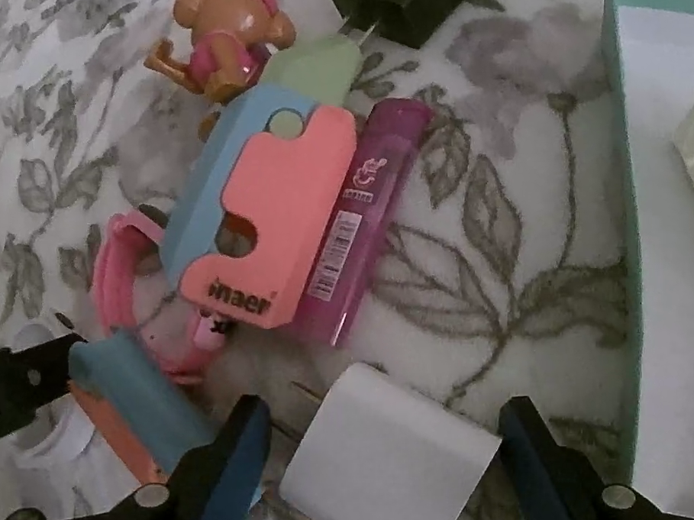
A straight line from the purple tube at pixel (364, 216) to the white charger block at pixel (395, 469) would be 0.07 m long.
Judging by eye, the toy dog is 0.13 m from the camera.
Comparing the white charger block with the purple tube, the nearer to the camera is the white charger block.
